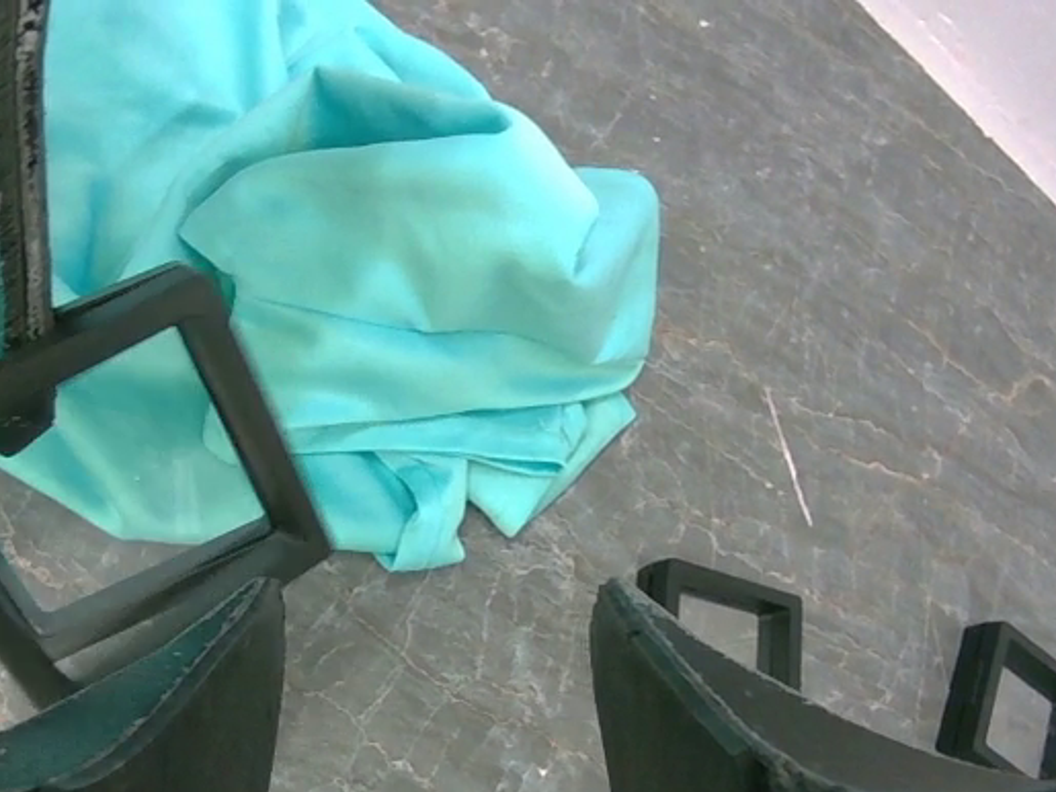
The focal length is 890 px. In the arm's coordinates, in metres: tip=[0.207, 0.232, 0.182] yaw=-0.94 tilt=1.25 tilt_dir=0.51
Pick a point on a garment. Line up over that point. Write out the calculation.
Garment: at (286, 152)
Where the gripper would land: (267, 704)
Gap right in the image ≈ -0.017 m (measured in the arm's xy plane; from this camera angle, the point appears right of the landing spot)
Gap up in the image ≈ 0.172 m
Image right, in the arm's axes = (cos(yaw), sin(yaw)) = (cos(-0.94), sin(-0.94)) = (0.590, -0.808)
Image up, in the arm's axes = (-sin(yaw), cos(yaw)) = (0.808, 0.590)
Move = gap right * image right + gap up * image up = -0.017 * (0.590, -0.808) + 0.172 * (0.808, 0.590) = (0.129, 0.115) m
Target = tip + move = (0.207, 0.232) + (0.129, 0.115) = (0.336, 0.347) m
Distance to move = sqrt(0.129^2 + 0.115^2) = 0.173 m
Lined up to begin with (within 0.02 m)? 0.173 >= 0.02, so no
